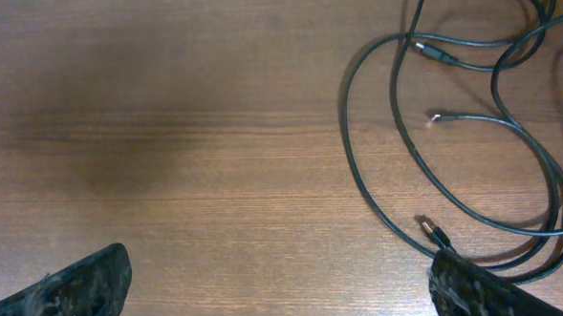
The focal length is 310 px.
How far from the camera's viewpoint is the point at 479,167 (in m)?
0.33

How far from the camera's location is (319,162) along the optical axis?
34.4 centimetres

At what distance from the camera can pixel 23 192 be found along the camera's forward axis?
13.83 inches

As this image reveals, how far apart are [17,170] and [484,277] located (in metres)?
0.46

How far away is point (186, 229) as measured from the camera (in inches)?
13.03

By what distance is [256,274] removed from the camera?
316 millimetres

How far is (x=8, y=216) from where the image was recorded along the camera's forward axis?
1.130ft

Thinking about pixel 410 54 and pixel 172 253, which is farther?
pixel 410 54

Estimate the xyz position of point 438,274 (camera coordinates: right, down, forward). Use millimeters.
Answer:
(46, 34, 91)

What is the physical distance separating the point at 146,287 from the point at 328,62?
0.32 metres

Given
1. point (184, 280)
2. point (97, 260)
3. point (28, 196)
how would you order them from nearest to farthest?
1. point (97, 260)
2. point (184, 280)
3. point (28, 196)

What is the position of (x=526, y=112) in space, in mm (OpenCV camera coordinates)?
(279, -52, 349)

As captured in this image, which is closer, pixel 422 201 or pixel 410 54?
pixel 422 201

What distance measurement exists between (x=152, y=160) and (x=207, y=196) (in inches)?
3.10

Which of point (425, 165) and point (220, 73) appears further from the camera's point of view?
point (220, 73)

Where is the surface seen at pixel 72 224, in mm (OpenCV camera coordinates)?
(-229, 73, 338)

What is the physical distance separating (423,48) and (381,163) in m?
0.15

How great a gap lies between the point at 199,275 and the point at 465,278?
0.945ft

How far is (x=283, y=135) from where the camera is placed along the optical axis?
355 millimetres

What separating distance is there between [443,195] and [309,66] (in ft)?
0.69

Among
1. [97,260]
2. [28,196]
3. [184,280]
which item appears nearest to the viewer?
[97,260]

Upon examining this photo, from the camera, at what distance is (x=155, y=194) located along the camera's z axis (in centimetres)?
34.3

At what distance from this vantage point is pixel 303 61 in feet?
1.25
